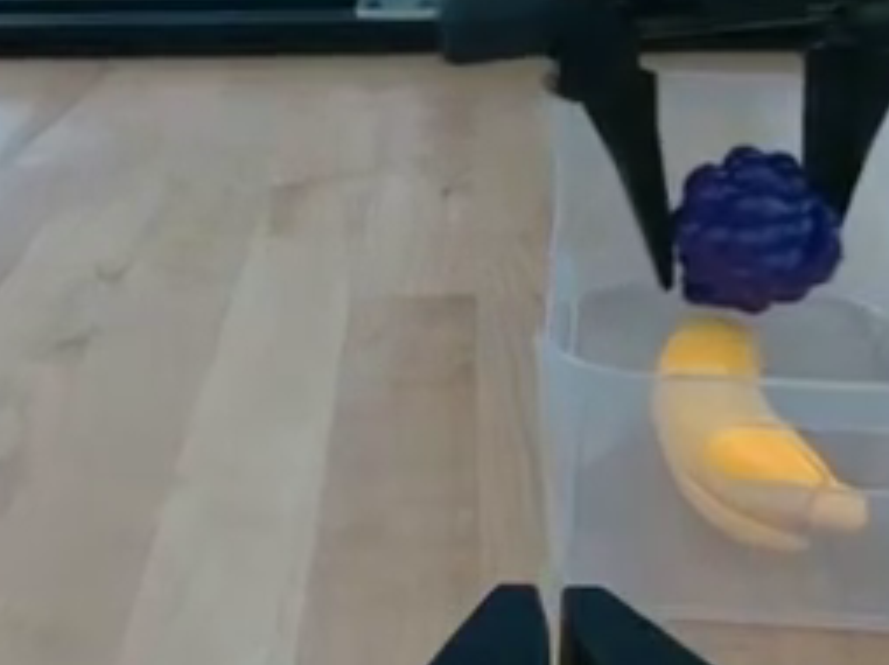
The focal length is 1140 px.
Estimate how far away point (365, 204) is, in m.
0.498
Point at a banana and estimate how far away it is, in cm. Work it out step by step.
Pixel: (750, 474)
Edge pixels: (681, 487), (780, 420)
Apparent size = √((780 - 681)² + (487 - 420)²) = 120 px
True size ≈ 2.9 cm
Distance = focal length × true size / apparent size = 1140 × 2.9 / 120 = 27.6 cm
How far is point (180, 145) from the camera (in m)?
0.555
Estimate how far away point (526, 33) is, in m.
0.319
